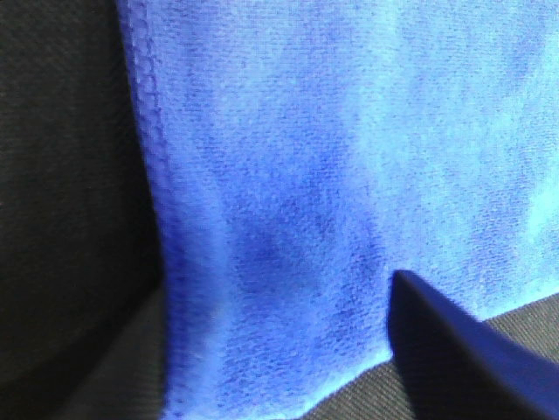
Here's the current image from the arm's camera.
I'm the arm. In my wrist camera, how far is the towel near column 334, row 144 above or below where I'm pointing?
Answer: Up 4.1 cm
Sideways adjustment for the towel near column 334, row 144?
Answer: Right 1.7 cm
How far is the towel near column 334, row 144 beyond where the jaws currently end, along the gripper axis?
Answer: Approximately 1.8 cm
